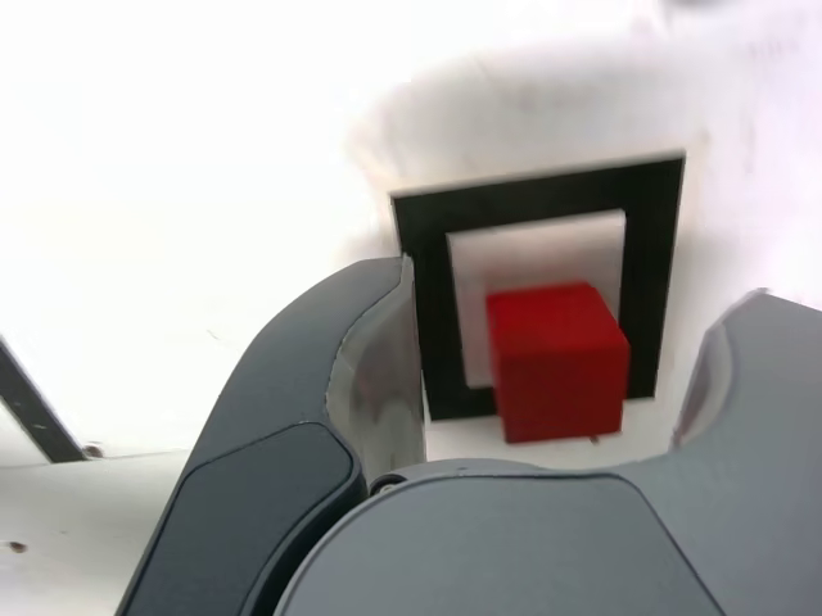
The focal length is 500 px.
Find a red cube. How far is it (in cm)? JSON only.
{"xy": [555, 361], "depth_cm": 15.8}
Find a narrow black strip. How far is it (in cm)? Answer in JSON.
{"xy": [28, 411], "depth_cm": 22.5}
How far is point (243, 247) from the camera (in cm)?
18.1
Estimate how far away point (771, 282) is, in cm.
18.5
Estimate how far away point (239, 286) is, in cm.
19.0
